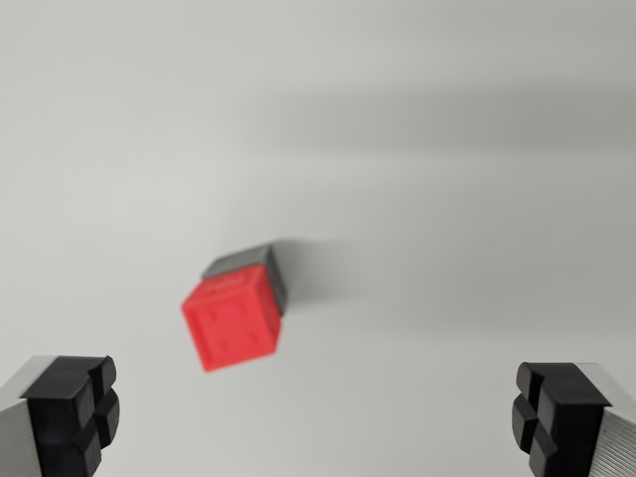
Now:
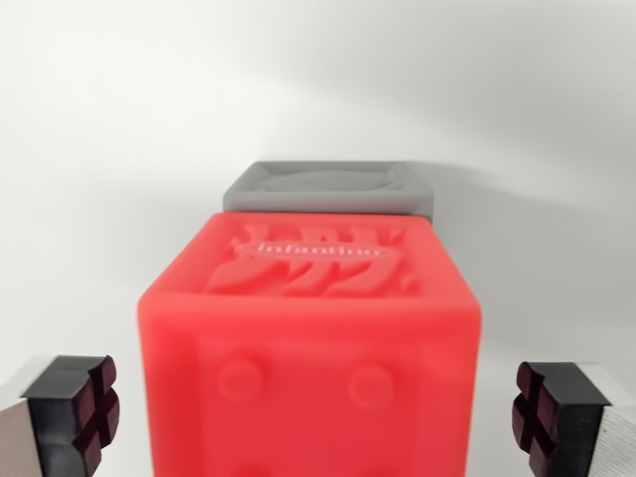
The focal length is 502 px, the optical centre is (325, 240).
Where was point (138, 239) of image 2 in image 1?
[177, 301]
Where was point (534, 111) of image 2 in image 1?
[306, 211]
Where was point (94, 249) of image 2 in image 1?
[162, 310]
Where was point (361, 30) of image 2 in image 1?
[234, 202]
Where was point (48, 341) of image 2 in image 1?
[153, 353]
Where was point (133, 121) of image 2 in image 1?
[164, 258]
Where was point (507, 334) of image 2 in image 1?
[333, 296]
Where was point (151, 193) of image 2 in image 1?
[177, 282]
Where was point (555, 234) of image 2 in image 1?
[333, 251]
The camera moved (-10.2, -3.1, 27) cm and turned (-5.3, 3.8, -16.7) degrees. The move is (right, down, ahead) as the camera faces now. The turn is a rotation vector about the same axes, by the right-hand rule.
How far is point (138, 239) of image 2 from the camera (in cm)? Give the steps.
In image 1: (177, 301)
Lens distortion: small
Corrected for the turn = (177, 301) rotated by (5.3, -3.8, 16.7) degrees = (136, 205)
Parallax in y = 205 - 239 = -34 px
Pixels from centre = 205 - 240 = -35 px
Depth = (focal length * move down - pixels from centre * move ahead) / parallax = (502 * (-3.1) - (-35) * 27) / (-34) = (-1556.2 - (-945)) / (-34) = -611.2 / (-34) = 18.0 cm
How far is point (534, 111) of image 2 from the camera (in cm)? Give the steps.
In image 1: (306, 211)
Lens distortion: small
Corrected for the turn = (306, 211) rotated by (5.3, -3.8, 16.7) degrees = (289, 155)
Parallax in x = 289 - 534 = -245 px
Pixels from centre = 289 - 325 = -36 px
Depth = (focal length * move right - pixels from centre * move ahead) / parallax = (502 * (-10.2) - (-36) * 27) / (-245) = (-5120.4 - (-972)) / (-245) = -4148.4 / (-245) = 16.9 cm
